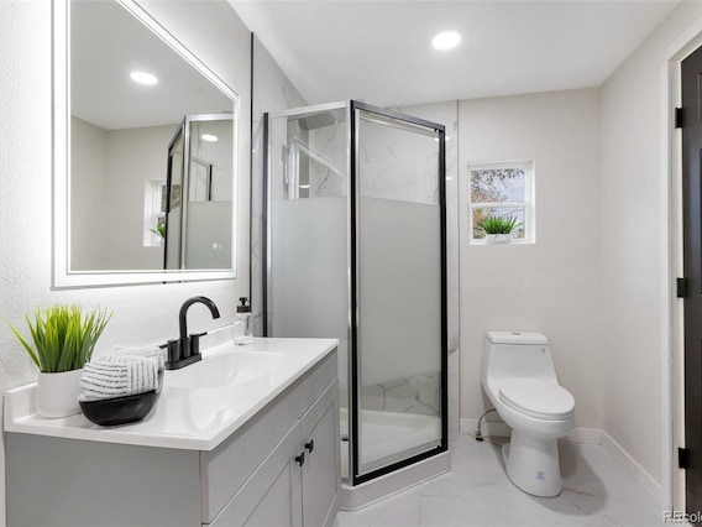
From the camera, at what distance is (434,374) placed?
2.23 meters

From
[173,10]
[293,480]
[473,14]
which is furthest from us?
[473,14]

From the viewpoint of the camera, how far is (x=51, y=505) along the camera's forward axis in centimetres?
77

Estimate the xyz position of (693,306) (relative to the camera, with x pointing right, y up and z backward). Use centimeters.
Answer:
(156, -19, -167)

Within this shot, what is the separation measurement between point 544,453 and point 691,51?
81.2 inches

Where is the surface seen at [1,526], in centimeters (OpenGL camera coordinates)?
(-78, -58, -80)

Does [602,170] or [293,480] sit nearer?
[293,480]

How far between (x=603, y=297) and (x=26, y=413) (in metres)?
2.96

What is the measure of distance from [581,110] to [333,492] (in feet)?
9.24

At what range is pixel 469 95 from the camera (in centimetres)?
262

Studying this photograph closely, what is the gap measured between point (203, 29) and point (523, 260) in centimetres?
235

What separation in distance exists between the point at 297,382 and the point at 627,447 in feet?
7.23

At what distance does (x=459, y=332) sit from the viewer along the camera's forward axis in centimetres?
268

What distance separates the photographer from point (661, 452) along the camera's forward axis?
6.01 feet

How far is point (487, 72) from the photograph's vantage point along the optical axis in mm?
2316

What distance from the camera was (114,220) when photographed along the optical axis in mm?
1120

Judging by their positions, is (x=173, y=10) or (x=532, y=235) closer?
(x=173, y=10)

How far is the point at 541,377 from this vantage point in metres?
2.37

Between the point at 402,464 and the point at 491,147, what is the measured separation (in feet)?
7.17

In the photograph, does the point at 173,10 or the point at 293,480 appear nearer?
the point at 293,480

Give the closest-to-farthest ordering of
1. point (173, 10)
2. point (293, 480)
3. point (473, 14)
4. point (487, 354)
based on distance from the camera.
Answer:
point (293, 480)
point (173, 10)
point (473, 14)
point (487, 354)

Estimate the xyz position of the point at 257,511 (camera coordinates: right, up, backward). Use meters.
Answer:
(-0.23, -0.62, -0.90)

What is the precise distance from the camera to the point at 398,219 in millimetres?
2040
